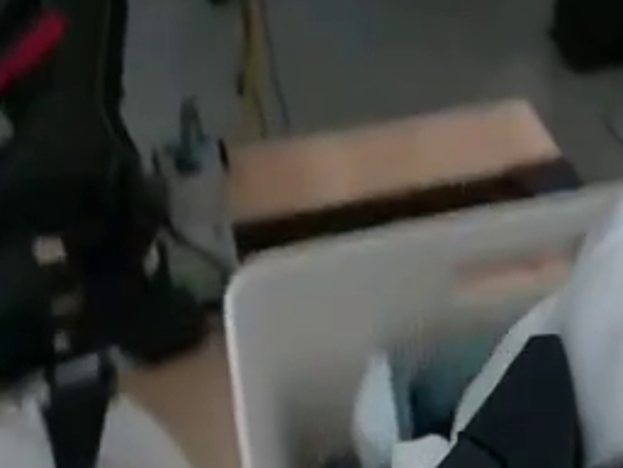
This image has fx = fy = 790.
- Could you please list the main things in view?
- A pale bin with items inside, a brown box-like object, dark equipment, cables and a grey floor.
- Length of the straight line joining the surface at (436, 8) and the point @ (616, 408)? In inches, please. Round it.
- I get 96 in.
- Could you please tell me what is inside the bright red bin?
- The bin is actually white or pale grey, not red; it holds some blurry white and bluish-green items.
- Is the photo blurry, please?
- Yes, it is quite blurry.
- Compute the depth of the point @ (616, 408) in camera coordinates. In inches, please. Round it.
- It's roughly 3 in from the lens.
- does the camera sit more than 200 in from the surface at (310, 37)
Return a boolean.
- false
